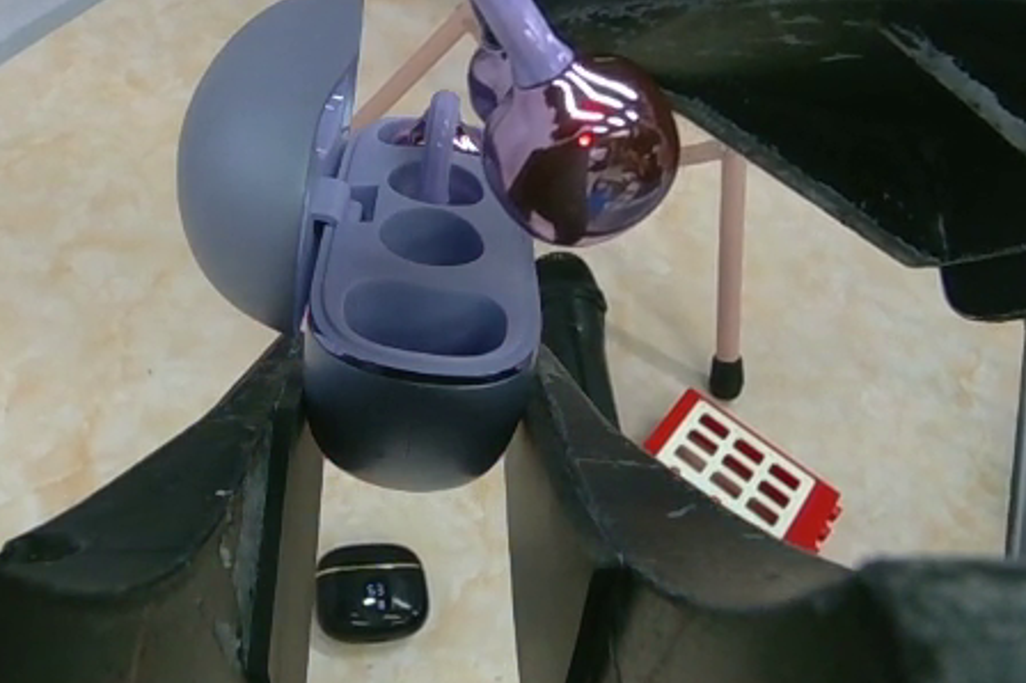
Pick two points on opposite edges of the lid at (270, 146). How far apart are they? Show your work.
Actual size ~ 1.9 cm
Edge pixels: (184, 126), (338, 162)
Size in pixels = sqrt((338 - 184)**2 + (162 - 126)**2) = 158 px
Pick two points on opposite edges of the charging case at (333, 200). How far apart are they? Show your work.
Actual size ~ 6.0 cm
Edge pixels: (227, 41), (501, 453)
Size in pixels = sqrt((501 - 227)**2 + (453 - 41)**2) = 495 px
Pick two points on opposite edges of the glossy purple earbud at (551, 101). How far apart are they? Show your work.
Actual size ~ 1.4 cm
Edge pixels: (490, 182), (586, 56)
Size in pixels = sqrt((586 - 490)**2 + (182 - 56)**2) = 158 px
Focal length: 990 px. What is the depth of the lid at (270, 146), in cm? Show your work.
Depth = focal length * actual size / size in pixels = 990 * 1.9 / 158 = 11.9 cm
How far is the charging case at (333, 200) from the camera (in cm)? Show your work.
Depth = focal length * actual size / size in pixels = 990 * 6.0 / 495 = 12.0 cm
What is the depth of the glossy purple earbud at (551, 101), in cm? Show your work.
Depth = focal length * actual size / size in pixels = 990 * 1.4 / 158 = 8.8 cm
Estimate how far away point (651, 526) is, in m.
0.080
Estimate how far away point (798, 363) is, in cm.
62.9
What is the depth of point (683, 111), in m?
0.107
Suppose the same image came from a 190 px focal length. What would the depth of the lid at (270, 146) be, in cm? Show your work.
Depth = focal length * actual size / size in pixels = 190 * 1.9 / 158 = 2.3 cm
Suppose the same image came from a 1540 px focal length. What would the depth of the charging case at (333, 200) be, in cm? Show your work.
Depth = focal length * actual size / size in pixels = 1540 * 6.0 / 495 = 18.7 cm
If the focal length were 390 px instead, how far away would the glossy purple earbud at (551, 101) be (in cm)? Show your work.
Depth = focal length * actual size / size in pixels = 390 * 1.4 / 158 = 3.5 cm
